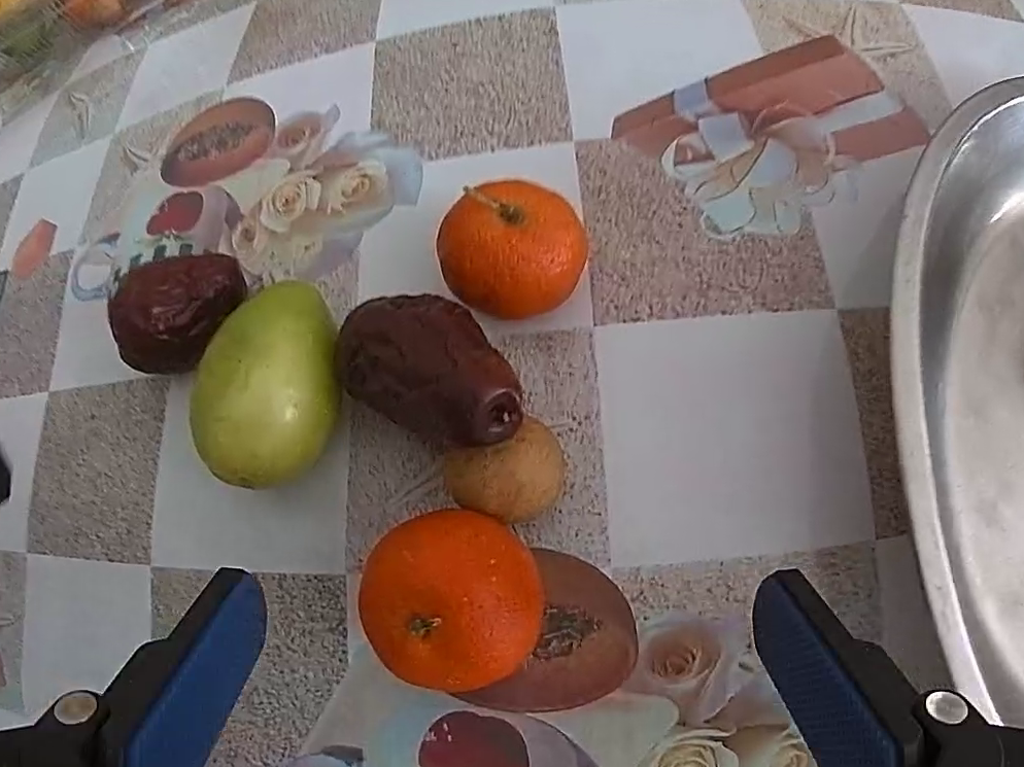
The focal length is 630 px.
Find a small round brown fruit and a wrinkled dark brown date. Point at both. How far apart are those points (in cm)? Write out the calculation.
Small round brown fruit: at (506, 468), depth: about 13.1 cm
Wrinkled dark brown date: at (429, 369), depth: about 12.6 cm
Gap across the image: about 2.6 cm
Depth gap = 13.1 - 12.6 = 0.5 cm
Distance = sqrt(gap across the image^2 + depth gap^2) = sqrt(2.6^2 + 0.5^2) = 2.6 cm
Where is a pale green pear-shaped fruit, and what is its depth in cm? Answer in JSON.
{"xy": [267, 386], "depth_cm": 13.5}
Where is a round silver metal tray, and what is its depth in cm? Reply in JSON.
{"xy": [983, 353], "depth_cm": 13.6}
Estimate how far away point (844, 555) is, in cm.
13.2
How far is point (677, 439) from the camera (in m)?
0.148
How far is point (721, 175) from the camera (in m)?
0.165
